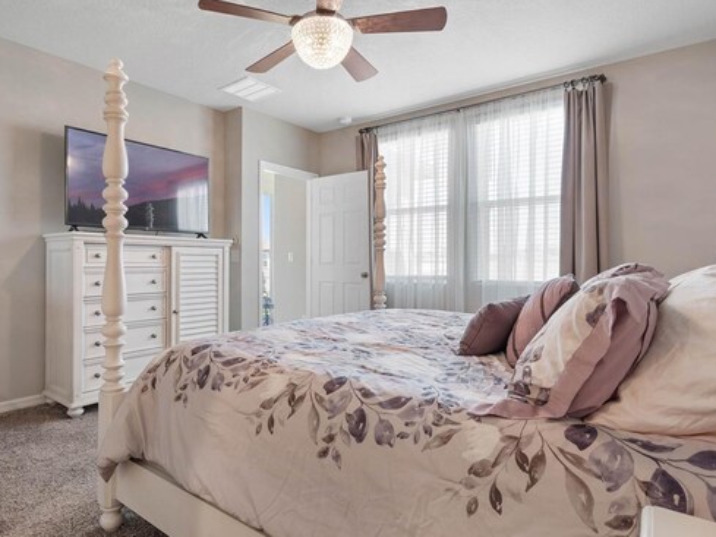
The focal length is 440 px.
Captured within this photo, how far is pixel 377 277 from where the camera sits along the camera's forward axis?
3.45 metres

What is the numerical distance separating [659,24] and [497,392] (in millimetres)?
3081

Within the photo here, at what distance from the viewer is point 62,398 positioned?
2.84m

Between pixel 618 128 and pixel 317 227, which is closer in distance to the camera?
pixel 618 128

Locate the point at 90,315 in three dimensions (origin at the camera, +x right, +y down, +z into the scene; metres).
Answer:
(-1.84, 0.32, 2.85)

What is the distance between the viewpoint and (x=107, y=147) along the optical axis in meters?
1.58

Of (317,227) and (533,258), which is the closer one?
(533,258)

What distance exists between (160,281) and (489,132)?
3102 mm

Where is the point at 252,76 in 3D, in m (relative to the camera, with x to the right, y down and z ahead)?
(-0.88, -1.58, 3.59)

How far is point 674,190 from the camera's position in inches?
134

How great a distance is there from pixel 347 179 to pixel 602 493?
161 inches

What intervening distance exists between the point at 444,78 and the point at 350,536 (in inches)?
142

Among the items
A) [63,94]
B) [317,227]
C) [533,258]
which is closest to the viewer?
[63,94]

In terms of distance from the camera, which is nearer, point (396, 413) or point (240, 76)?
point (396, 413)

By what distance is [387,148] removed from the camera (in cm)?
468

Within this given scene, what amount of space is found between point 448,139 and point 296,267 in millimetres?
2507

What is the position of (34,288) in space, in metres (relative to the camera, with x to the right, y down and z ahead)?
(-2.36, 0.15, 3.00)

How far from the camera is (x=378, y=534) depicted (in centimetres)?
98

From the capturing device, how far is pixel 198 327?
140 inches

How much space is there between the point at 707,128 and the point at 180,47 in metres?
3.73

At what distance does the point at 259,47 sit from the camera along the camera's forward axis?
314 cm

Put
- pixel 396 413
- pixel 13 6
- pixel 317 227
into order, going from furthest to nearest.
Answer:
pixel 317 227 > pixel 13 6 > pixel 396 413

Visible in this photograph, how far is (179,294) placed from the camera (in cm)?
340
